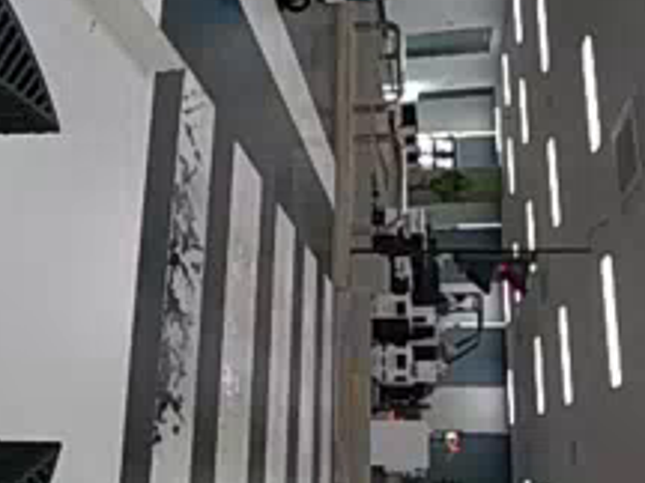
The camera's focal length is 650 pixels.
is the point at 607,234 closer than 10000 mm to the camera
Yes
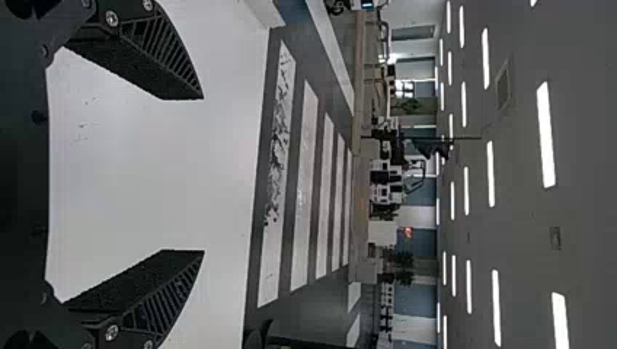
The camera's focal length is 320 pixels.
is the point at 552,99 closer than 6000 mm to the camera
Yes
